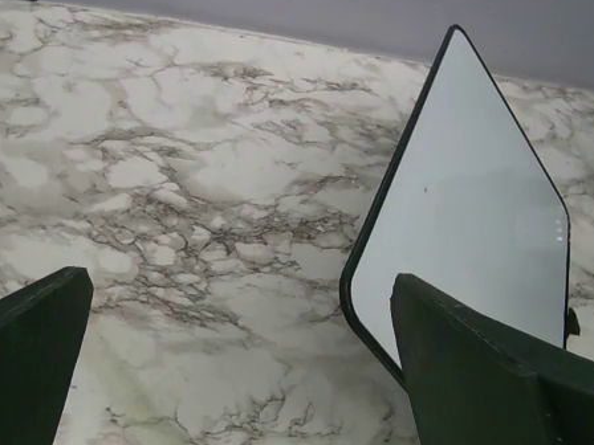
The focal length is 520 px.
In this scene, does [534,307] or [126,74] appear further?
[126,74]

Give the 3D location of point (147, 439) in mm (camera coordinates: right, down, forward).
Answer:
(-116, 168, 393)

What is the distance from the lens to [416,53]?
800mm

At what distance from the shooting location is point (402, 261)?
36.3 cm

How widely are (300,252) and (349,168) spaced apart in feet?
0.47

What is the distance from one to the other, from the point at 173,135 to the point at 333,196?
19.1 centimetres

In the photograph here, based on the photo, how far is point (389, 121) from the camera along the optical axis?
699 mm

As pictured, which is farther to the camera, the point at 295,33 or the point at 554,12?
the point at 554,12

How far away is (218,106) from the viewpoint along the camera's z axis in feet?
2.00

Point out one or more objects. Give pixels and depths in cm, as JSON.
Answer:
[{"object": "whiteboard", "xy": [468, 204], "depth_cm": 46.8}]

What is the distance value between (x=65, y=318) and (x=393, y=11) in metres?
0.71

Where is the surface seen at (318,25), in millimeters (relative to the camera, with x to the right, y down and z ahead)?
(30, -275, 728)

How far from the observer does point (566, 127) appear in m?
0.84

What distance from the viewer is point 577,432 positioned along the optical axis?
64 millimetres

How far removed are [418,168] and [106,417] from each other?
311mm

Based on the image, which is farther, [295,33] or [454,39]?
[295,33]

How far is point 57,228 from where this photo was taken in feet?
1.50

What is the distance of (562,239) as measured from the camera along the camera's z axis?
0.64 metres
